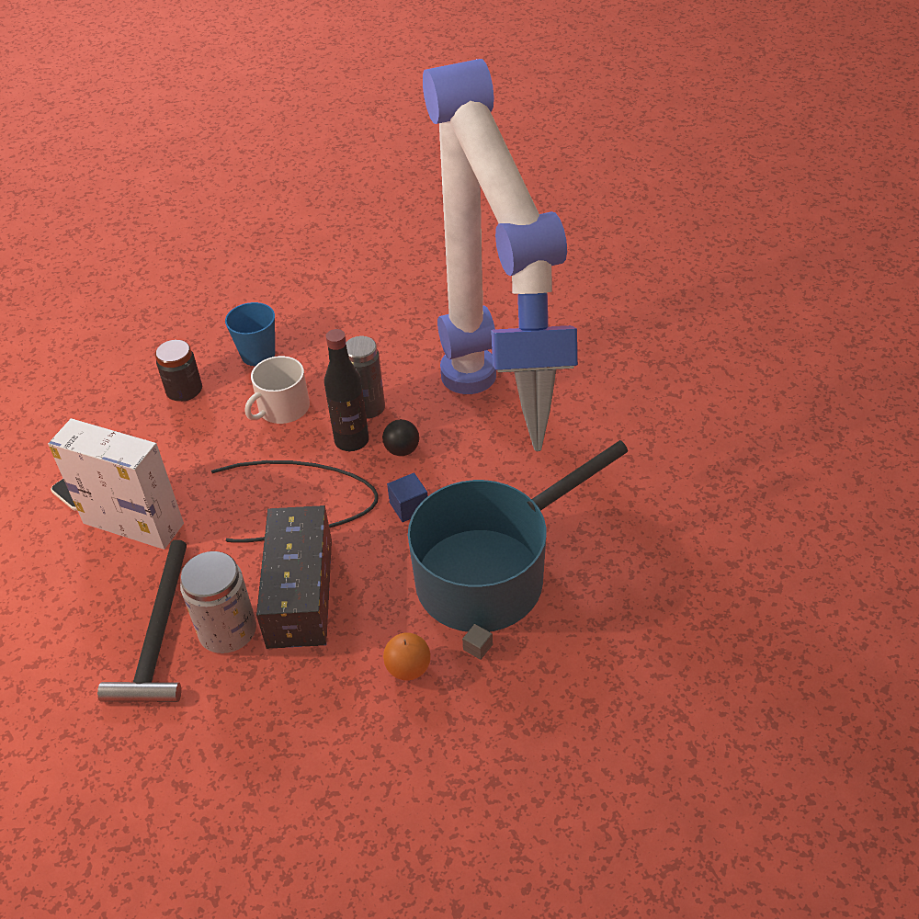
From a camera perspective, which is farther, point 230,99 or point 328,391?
point 230,99

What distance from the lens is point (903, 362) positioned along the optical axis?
1.960 m

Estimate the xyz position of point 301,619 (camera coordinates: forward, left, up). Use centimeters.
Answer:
(154.3, 22.2, -22.6)

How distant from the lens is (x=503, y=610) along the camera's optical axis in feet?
5.136

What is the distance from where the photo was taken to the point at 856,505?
173.4cm

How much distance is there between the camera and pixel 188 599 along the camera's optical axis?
1.507 meters

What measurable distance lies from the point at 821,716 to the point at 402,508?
2.240 feet

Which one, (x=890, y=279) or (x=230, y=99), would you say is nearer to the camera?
(x=890, y=279)

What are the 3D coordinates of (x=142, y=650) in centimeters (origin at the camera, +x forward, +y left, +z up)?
(157.1, 45.4, -27.3)

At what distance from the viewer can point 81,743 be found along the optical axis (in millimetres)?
1497

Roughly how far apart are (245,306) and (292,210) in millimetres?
440

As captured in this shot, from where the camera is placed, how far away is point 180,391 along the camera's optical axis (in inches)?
76.24

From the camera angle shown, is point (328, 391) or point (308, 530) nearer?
point (308, 530)

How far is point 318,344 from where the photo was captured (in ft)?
6.748

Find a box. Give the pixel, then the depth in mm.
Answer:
[295, 577], 1572 mm

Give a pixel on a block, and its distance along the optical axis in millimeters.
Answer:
(406, 495), 1721 millimeters

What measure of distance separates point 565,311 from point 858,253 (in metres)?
0.613

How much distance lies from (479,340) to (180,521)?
58.0cm

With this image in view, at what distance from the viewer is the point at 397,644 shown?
1.517m
